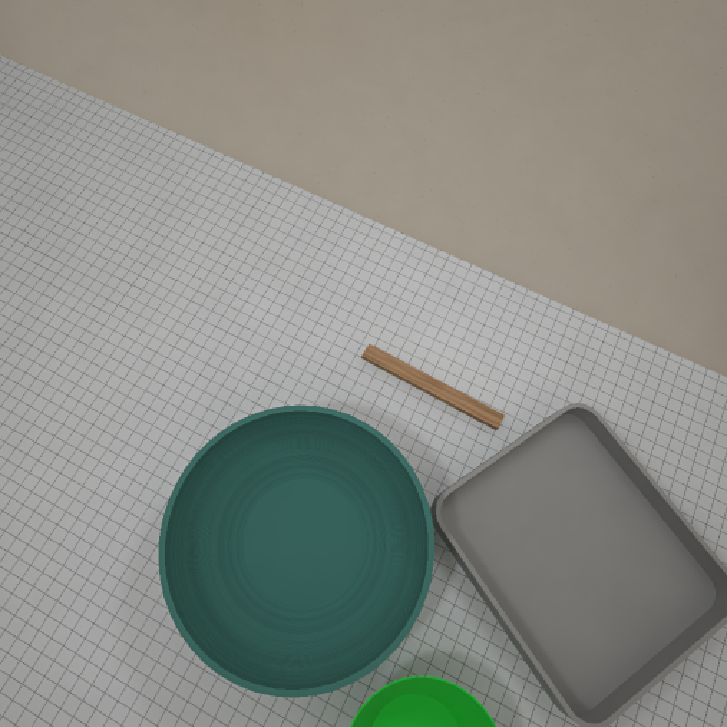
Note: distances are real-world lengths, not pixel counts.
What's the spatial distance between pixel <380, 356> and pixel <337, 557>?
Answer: 191 mm
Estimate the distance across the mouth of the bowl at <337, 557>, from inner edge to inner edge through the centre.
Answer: 203 mm
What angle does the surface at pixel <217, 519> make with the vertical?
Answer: 46 deg
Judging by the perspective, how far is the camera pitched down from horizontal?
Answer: 71 deg
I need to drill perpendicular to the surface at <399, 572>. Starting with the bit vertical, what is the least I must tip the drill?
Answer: 53 deg
